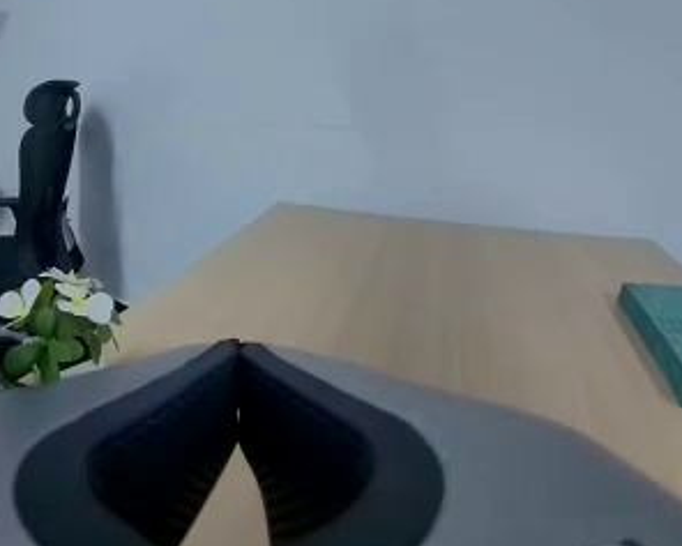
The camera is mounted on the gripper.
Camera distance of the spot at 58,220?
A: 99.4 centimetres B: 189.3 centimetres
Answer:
A
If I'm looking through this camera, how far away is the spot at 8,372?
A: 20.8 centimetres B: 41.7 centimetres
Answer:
A
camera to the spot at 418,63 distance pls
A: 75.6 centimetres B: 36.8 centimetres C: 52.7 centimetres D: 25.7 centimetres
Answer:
A
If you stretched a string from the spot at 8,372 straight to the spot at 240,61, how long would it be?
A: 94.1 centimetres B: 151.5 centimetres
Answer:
A
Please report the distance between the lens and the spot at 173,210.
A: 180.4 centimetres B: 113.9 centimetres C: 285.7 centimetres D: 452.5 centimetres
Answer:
B
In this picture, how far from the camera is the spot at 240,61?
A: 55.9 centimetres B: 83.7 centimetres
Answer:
B
